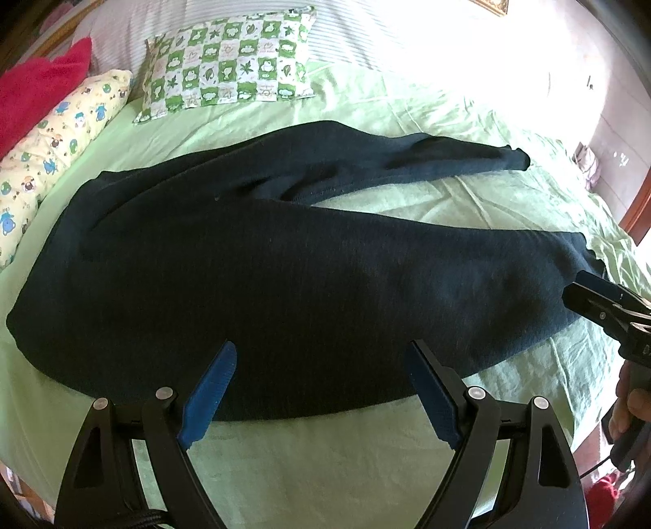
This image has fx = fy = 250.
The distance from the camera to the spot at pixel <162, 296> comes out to 14.5 cm.
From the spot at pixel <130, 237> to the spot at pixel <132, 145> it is 26.0 cm.
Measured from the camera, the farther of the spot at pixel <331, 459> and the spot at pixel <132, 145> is the spot at pixel <132, 145>.
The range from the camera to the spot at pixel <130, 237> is 16.9 cm.
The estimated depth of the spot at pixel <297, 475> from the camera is 10.6 cm.
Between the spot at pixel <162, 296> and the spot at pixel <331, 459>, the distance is 14.7 cm.
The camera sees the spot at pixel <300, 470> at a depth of 10.9 cm.
